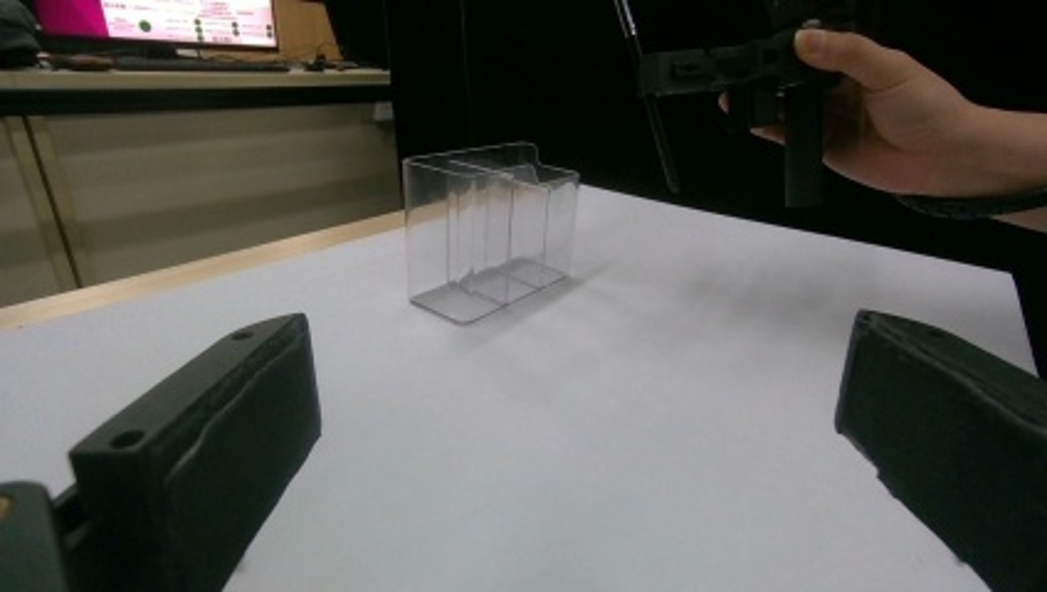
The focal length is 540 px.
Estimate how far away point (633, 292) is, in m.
0.42
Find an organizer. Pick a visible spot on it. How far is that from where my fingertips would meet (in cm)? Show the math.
Where the fingertips would meet: pixel (569, 332), depth ≈ 11.4 cm
Organizer: pixel (490, 203), depth ≈ 33.8 cm
Ahead = object depth - fingertip depth = 33.8 - 11.4 = 22.4 cm
Right of the fingertips ≈ -3.1 cm
Down from the fingertips ≈ -6.6 cm
Distance = sqrt(ahead^2 + right^2 + down^2) = sqrt(22.4^2 + (-3.1)^2 + (-6.6)^2) = 23.6 cm
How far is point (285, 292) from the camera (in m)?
0.39
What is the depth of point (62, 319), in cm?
33.2
